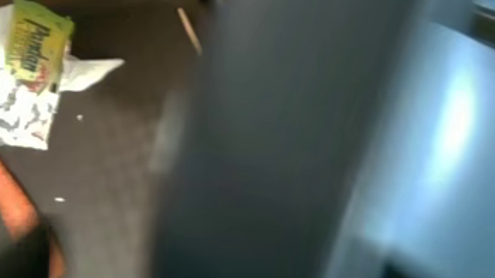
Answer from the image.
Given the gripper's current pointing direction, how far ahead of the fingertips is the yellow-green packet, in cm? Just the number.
27.9
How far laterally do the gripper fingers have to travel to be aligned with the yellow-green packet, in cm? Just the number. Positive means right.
-11.9
